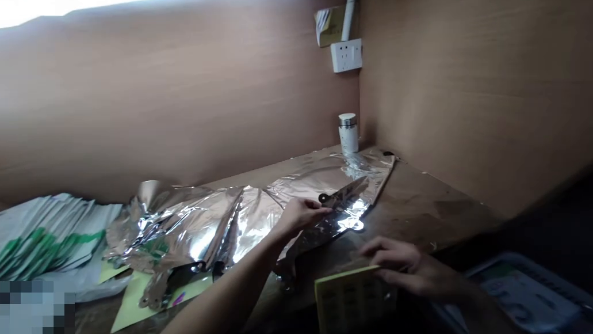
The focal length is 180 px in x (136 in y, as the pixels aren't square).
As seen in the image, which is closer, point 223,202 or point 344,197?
point 344,197

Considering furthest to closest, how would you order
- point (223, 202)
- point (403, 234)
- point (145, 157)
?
point (145, 157) → point (223, 202) → point (403, 234)

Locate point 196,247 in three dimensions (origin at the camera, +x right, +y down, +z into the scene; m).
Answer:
(-0.218, 0.240, 0.416)

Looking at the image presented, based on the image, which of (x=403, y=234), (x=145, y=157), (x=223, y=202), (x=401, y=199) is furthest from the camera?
(x=145, y=157)

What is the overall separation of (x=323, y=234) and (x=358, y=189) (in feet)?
0.65

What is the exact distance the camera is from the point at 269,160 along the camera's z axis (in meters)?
0.76

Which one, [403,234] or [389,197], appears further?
[389,197]

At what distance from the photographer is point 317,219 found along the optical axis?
0.38 metres

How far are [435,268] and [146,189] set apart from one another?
0.75m

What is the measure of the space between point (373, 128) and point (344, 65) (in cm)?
27.9

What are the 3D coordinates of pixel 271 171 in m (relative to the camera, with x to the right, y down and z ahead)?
(-0.089, 0.025, 0.707)

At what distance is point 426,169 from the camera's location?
0.50m

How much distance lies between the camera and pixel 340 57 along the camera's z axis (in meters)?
0.53

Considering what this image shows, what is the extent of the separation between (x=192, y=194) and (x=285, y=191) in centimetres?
34.1

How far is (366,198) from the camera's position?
0.47 metres

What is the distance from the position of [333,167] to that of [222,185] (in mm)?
434

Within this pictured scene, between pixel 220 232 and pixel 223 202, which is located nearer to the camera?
pixel 220 232

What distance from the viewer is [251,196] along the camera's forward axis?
57.2cm

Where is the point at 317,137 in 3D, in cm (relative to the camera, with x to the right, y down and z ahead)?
(9.0, -15.5, 73.3)

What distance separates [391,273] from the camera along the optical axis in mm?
234

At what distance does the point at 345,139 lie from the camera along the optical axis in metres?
0.64

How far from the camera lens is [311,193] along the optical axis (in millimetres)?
520

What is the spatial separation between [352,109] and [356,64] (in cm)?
18.1
